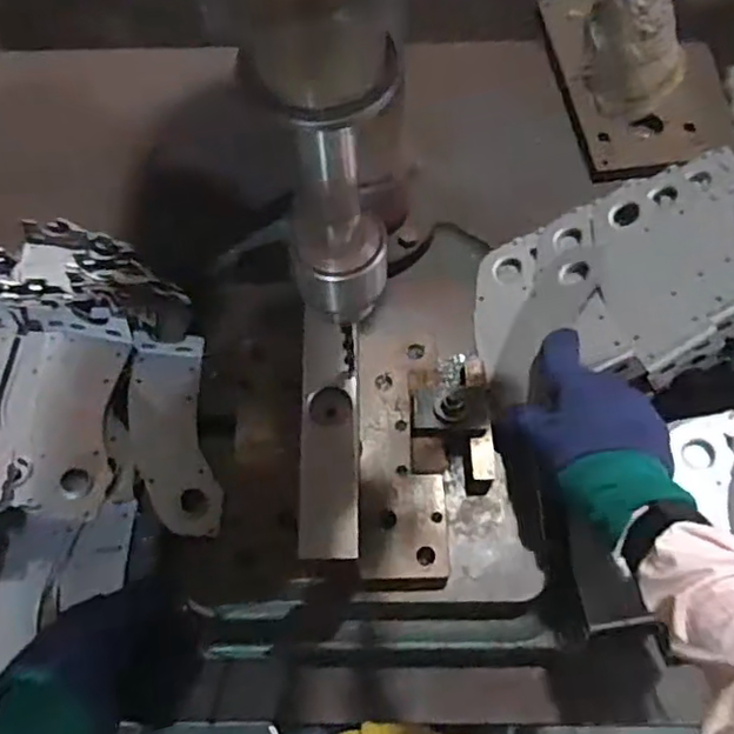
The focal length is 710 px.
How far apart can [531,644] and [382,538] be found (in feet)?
0.510

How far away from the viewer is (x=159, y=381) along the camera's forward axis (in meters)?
0.635

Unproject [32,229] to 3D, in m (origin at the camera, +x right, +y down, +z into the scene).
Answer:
(-0.348, -0.143, 0.740)

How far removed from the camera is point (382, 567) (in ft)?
1.821

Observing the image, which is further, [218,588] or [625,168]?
[625,168]

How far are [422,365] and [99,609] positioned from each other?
1.048 ft

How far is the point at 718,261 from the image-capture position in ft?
1.940

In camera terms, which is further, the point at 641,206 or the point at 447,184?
the point at 447,184

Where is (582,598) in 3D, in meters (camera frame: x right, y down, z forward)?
(0.178, 0.190, 0.586)

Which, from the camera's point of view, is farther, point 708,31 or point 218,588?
point 708,31

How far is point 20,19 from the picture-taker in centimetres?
124.2

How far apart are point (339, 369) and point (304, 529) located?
0.120 metres

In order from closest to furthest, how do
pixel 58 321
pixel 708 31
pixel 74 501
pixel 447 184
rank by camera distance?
1. pixel 74 501
2. pixel 58 321
3. pixel 447 184
4. pixel 708 31

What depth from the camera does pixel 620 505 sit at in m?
0.468

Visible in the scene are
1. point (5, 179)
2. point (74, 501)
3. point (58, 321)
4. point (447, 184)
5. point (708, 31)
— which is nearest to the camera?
point (74, 501)

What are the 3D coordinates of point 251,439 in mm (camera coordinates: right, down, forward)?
(-97, 61, 598)

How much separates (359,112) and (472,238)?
498 millimetres

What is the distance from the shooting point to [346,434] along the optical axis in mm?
503

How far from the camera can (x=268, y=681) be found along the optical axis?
0.596 metres

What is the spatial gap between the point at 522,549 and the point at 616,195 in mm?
342

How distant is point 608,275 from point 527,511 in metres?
0.219

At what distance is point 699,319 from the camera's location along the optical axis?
0.574 meters

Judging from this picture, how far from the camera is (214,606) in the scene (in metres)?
0.575
